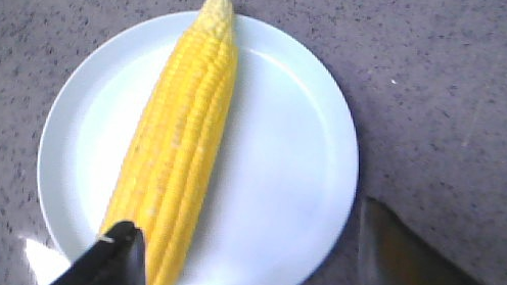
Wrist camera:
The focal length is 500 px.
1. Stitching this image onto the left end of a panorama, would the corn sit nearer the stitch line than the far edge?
no
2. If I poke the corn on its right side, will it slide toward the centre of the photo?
no
